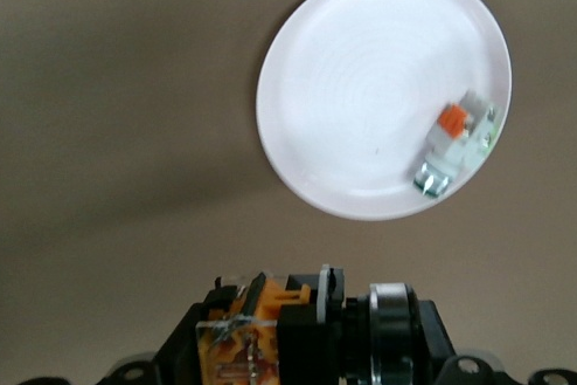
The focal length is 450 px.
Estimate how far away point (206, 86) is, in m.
0.309
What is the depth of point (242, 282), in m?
0.151
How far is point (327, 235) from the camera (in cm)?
37.7
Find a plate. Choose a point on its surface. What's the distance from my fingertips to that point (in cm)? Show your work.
Where the fingertips would meet: pixel (312, 318), depth ≈ 16.4 cm
Plate: pixel (388, 46), depth ≈ 31.7 cm
Ahead = object depth - fingertip depth = 31.7 - 16.4 = 15.3 cm
Right of the fingertips ≈ 4.3 cm
Down from the fingertips ≈ -13.5 cm
Total distance = √(ahead² + right² + down²) = √(15.3² + 4.3² + (-13.5)²) = 20.9 cm
